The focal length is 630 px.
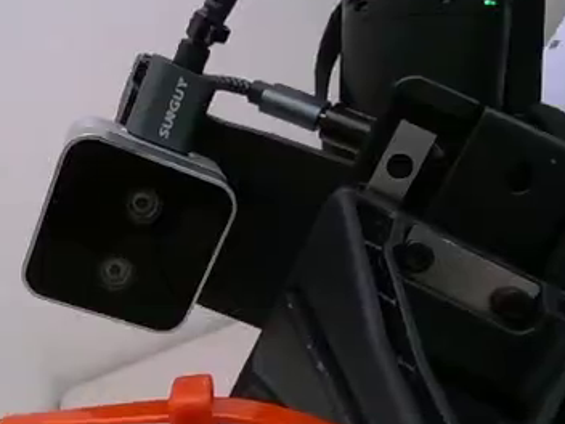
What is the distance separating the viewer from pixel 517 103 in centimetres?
23.7

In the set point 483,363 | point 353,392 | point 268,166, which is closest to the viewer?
point 353,392

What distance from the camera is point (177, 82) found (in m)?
0.142

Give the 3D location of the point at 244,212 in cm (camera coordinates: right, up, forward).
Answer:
(-1.0, 0.0, 15.8)

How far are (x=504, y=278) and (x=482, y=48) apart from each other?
0.358ft

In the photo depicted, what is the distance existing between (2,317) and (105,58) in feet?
1.375

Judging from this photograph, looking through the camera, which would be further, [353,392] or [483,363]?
[483,363]

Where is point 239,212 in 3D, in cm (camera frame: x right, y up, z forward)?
(-1.1, 0.0, 15.8)

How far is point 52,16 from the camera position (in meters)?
0.820

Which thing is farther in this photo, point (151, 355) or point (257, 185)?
point (151, 355)

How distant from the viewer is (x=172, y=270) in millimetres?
143

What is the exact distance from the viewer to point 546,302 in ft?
0.406

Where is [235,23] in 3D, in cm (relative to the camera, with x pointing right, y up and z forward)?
(-6.6, 25.6, 87.5)

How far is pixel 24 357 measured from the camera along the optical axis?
3.045 feet

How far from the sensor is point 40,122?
85.8cm

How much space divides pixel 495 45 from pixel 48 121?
0.760m

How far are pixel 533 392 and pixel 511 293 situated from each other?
0.066 feet

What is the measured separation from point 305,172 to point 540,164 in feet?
0.171

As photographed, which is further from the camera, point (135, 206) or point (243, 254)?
point (243, 254)

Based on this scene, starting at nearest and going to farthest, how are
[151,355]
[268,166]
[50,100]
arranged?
[268,166]
[50,100]
[151,355]

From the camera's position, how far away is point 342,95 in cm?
23.2

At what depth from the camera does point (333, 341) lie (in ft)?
0.355

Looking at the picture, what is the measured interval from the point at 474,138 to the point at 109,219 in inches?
3.21
